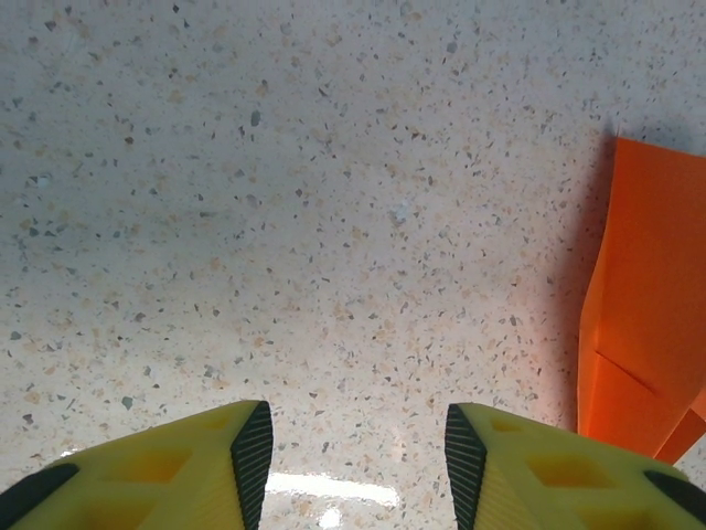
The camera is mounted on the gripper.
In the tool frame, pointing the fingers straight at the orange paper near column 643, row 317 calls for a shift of 12.4 centimetres to the right and 3.2 centimetres down.
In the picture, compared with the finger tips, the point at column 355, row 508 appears lower.
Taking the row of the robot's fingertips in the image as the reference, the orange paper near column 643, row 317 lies above it.
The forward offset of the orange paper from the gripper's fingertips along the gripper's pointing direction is 9.0 centimetres.
